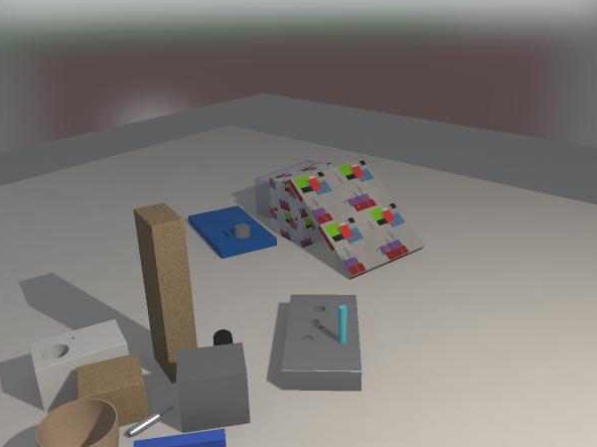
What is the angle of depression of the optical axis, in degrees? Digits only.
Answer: 24
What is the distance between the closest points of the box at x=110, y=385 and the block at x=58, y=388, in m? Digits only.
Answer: 0.007
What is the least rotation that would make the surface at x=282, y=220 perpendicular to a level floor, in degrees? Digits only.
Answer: 0
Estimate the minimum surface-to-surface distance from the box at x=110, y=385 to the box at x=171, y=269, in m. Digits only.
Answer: 0.029
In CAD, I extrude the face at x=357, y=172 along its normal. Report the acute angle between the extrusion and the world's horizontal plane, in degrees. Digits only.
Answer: 53
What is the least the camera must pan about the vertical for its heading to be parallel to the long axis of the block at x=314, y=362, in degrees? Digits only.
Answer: 4
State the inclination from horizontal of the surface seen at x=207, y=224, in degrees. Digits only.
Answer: 0
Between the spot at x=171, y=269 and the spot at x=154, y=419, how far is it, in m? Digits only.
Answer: 0.152
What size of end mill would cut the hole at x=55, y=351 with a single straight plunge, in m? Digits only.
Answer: 0.027
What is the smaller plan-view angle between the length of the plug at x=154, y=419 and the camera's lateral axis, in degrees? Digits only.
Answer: 48
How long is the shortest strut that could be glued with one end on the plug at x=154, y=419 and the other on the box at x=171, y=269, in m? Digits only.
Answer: 0.042
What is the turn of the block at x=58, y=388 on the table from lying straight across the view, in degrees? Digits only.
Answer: 29
